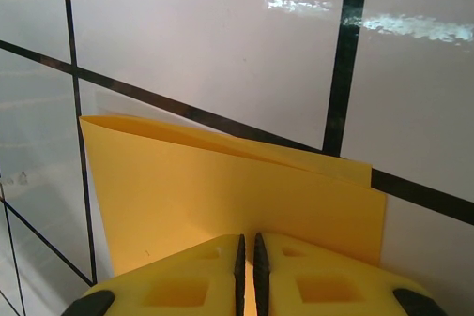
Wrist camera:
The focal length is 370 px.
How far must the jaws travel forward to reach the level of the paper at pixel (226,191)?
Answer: 0.008 metres
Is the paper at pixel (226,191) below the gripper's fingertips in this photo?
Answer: no
